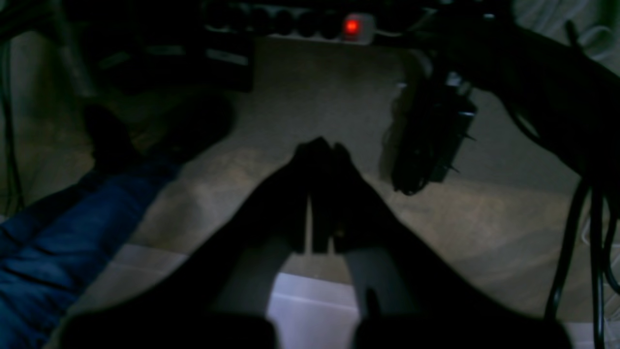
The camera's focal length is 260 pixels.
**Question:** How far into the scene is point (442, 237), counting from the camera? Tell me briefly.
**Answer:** Point (442, 237) sits about 76.9 cm away.

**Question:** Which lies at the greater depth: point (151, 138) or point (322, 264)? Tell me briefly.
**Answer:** Point (322, 264) is the more distant one.

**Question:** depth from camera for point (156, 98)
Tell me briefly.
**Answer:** Maybe 65.1 cm.

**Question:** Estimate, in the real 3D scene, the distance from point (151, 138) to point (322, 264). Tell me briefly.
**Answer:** Straight line: 64.3 cm.

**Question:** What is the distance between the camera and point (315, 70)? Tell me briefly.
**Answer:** Estimated at 58.1 cm.

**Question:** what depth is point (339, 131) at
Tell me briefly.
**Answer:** It's about 64.3 cm away.

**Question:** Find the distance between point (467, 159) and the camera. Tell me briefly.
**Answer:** Point (467, 159) sits about 63.4 cm away.

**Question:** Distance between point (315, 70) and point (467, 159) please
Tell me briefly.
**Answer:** ~41.8 cm

